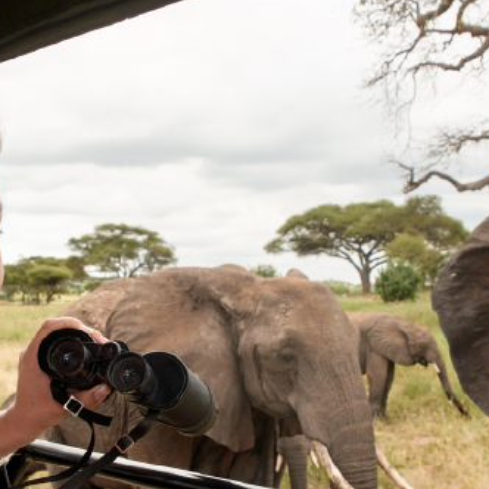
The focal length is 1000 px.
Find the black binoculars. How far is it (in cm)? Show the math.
Pixel: (130, 377)
Opposite edges: (41, 343), (217, 411)
Apparent size = √((217 - 41)² + (411 - 343)²) = 189 px
True size ≈ 18.4 cm
Depth = focal length · true size / apparent size = 1000 · 18.4 / 189 = 97.4 cm
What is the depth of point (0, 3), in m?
1.37
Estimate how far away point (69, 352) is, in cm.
98.6
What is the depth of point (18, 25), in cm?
134.0
